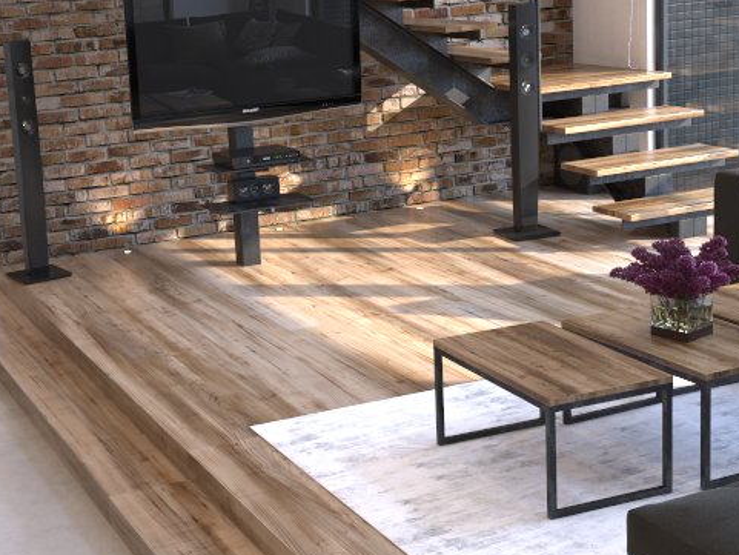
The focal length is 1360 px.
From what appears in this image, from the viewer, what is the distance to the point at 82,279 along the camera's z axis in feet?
22.2

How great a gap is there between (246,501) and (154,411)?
0.90m

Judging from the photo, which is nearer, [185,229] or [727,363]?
[727,363]

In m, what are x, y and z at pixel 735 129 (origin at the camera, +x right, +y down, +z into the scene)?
(1.91, -0.78, 7.45)

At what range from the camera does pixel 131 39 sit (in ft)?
20.3

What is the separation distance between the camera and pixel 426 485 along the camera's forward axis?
13.5ft

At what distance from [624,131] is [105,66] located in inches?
110

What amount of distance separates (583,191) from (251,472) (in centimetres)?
448

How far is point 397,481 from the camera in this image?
415 cm

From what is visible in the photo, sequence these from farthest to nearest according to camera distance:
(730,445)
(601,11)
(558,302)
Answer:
(601,11), (558,302), (730,445)

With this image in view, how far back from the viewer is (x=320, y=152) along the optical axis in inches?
308

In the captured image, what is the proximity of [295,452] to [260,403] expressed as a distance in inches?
20.4

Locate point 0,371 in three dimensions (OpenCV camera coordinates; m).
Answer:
(-1.60, 0.41, 5.80)

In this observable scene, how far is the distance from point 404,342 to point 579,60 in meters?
3.48

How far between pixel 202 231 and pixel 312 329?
202cm

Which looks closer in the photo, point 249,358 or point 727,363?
point 727,363

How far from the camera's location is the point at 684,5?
25.0ft

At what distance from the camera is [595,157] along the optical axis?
7679 mm

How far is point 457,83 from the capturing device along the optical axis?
7.61 m

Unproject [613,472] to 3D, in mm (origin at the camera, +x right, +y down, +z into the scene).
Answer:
(716, 576, 4189)

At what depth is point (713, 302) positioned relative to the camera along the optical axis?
466cm

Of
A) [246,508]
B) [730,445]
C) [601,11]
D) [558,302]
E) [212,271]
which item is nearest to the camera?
[246,508]

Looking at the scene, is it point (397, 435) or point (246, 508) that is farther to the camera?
point (397, 435)
